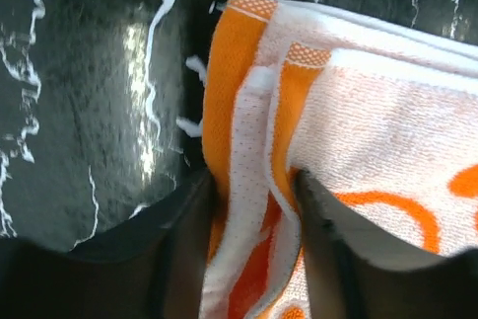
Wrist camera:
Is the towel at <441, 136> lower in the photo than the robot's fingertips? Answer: no
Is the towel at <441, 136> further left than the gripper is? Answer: no
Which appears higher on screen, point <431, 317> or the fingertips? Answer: the fingertips
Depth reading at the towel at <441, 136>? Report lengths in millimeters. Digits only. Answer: 137
